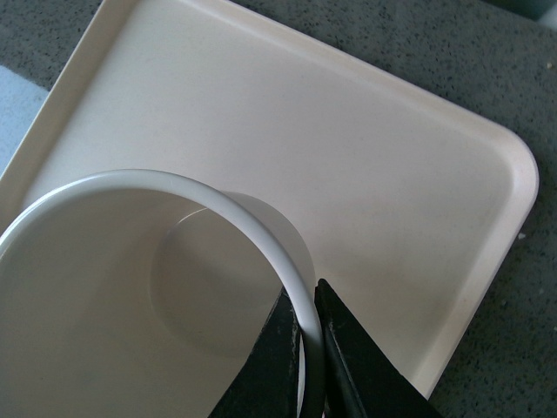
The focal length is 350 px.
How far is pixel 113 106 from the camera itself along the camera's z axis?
0.789 feet

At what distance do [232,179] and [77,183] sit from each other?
14.4cm

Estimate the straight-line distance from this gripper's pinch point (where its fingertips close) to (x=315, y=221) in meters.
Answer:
0.118

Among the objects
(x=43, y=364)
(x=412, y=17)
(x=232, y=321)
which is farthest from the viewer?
(x=412, y=17)

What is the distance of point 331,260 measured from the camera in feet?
0.696

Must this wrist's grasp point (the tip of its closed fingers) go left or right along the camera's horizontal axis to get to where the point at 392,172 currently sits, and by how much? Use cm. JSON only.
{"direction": "right", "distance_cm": 6.2}

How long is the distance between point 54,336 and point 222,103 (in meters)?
0.168

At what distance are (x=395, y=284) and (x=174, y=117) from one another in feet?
0.587

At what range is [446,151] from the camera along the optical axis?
21.2cm

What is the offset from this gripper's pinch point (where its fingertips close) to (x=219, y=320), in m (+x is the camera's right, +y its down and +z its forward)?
(-0.037, 0.030, 0.070)

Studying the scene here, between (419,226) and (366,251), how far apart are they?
35 mm

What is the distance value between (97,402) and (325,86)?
0.205 m

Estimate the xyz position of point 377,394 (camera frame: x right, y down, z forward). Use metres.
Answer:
(0.017, 0.032, 0.061)

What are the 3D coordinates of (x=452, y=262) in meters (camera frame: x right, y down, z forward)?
(0.103, 0.029, 0.205)

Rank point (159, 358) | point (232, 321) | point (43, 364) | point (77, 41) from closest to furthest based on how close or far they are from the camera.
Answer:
point (43, 364)
point (159, 358)
point (232, 321)
point (77, 41)

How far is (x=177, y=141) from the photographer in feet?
0.761

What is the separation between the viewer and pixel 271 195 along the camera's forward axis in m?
0.221

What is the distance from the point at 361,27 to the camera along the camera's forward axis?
23.0 cm

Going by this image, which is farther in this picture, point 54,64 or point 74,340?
point 54,64

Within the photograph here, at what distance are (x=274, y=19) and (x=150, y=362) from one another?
22.3cm

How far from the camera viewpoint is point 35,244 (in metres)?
0.096

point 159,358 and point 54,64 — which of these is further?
point 54,64

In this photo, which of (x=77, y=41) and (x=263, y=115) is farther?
(x=77, y=41)

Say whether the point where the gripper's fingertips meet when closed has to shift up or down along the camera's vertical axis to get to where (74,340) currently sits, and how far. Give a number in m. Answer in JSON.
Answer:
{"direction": "down", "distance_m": 0.023}

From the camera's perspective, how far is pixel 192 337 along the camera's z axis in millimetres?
166

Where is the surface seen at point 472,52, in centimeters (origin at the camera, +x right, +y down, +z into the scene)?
(12.4, -10.3, 22.0)

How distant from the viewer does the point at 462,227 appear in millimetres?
207
